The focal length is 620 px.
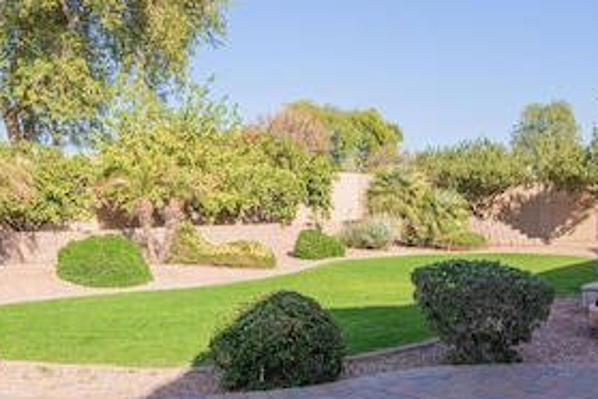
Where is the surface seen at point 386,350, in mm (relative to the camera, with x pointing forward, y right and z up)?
(6502, 926, -1584)

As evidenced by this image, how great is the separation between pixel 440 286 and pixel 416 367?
79cm

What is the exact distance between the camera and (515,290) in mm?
5532

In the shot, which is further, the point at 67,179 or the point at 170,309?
the point at 67,179

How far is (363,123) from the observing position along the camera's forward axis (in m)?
51.9

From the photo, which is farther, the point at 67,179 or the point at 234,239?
the point at 234,239

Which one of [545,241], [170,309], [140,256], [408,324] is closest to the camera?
[408,324]

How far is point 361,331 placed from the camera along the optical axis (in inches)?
303

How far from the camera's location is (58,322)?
872 cm

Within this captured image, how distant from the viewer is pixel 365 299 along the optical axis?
423 inches

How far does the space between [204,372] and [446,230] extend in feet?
53.1

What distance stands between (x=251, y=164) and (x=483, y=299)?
40.9ft

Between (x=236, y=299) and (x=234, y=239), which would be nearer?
(x=236, y=299)

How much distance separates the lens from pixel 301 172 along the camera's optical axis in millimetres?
21455

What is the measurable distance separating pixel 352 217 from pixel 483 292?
707 inches

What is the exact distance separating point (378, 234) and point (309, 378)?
15.7 m

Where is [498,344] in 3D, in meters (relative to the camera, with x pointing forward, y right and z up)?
(5.65, 1.82, -1.32)

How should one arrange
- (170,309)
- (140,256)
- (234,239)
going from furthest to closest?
(234,239), (140,256), (170,309)

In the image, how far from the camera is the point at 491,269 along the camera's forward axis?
586 centimetres

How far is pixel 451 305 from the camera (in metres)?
5.56

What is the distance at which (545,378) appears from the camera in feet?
17.2

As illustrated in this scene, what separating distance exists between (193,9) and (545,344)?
58.8ft

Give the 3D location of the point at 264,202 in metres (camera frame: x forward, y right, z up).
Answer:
(20.39, -1.10, -0.11)
